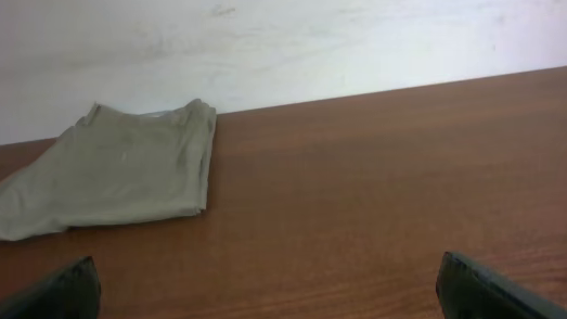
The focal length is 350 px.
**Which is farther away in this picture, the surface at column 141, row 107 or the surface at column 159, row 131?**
surface at column 141, row 107

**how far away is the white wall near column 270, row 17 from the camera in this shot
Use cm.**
54.6

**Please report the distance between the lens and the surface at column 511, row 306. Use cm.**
6.9

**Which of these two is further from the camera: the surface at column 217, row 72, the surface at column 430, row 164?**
surface at column 217, row 72

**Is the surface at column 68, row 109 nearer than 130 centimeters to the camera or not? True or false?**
True

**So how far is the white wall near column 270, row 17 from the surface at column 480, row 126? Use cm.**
34.6

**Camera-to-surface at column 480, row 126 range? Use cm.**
48.8

